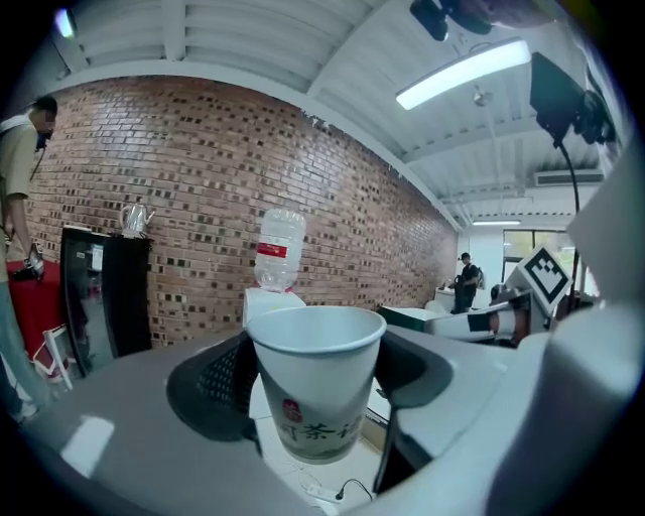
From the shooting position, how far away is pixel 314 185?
122.6 centimetres

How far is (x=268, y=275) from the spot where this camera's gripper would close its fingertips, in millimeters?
686

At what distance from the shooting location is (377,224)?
164.2cm

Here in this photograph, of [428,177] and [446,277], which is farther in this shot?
[446,277]

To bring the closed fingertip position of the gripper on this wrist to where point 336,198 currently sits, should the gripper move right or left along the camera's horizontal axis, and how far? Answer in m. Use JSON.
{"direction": "right", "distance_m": 0.120}

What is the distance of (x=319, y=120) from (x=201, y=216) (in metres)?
1.380

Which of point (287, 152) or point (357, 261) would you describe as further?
point (357, 261)

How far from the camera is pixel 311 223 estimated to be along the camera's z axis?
123.0 cm

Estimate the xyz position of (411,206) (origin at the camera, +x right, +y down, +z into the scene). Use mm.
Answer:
(1354, -769, 2056)

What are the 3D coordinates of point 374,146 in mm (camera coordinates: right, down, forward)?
(649, -1373, 1603)

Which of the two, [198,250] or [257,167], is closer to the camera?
[198,250]

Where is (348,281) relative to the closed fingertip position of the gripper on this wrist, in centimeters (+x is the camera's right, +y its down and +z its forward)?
(24.6, 19.0, 135.2)

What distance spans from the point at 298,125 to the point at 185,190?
3.507 ft

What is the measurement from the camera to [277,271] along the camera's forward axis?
74.1 cm

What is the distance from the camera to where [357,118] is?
1.507 meters

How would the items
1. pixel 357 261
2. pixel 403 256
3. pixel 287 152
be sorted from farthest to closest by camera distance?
1. pixel 403 256
2. pixel 357 261
3. pixel 287 152

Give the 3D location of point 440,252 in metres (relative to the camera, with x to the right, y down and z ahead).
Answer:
(2.581, -0.094, 2.832)

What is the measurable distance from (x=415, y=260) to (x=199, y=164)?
2.775 m

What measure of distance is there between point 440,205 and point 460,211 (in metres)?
0.577

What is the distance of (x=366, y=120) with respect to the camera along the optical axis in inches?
60.08

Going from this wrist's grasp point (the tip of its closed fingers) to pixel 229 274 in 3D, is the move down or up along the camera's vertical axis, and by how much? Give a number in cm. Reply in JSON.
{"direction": "down", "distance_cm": 6.7}

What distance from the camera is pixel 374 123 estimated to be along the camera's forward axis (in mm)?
1547

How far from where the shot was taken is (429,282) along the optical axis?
2.553 meters

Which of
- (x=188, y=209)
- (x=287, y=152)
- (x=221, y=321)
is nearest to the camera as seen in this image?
(x=188, y=209)

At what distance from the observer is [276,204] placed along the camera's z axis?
3.525ft

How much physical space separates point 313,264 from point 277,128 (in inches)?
47.02

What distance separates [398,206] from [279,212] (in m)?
1.729
